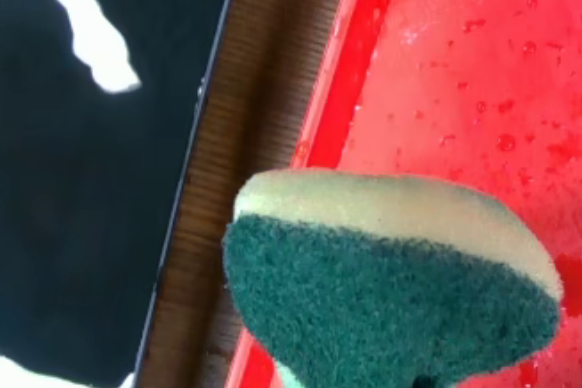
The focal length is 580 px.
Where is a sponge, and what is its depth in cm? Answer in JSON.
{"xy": [392, 273], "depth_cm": 8.1}
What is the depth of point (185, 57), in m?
0.170
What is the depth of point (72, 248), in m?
0.178
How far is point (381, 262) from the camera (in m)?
0.081
